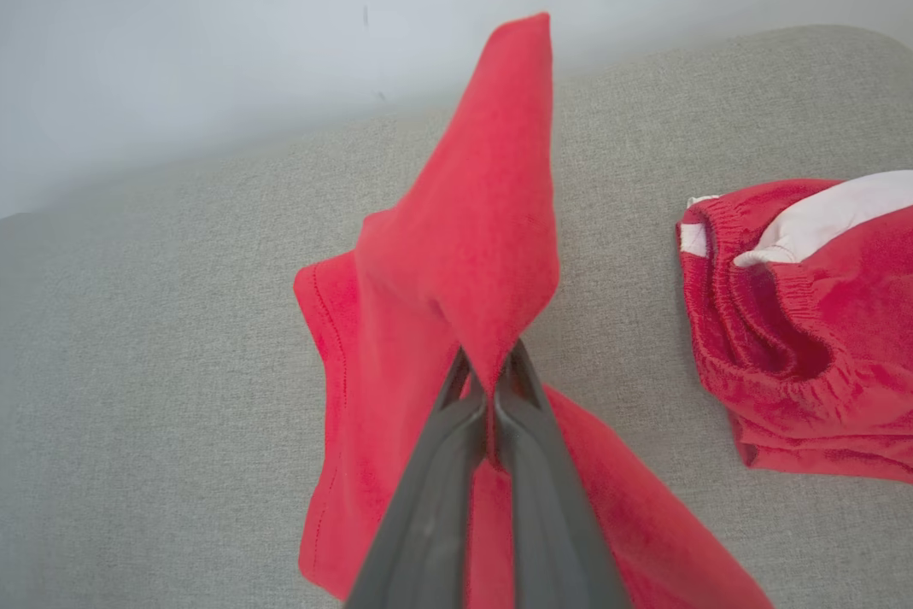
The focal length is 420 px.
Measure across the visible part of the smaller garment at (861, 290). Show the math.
Real size ≈ 14.6 cm
Edges: (852, 180), (877, 477)
Apparent size = sqrt((877 - 852)^2 + (477 - 180)^2) = 298 px
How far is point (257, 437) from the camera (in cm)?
25.1
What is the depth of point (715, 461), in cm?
20.6
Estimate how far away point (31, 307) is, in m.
0.337
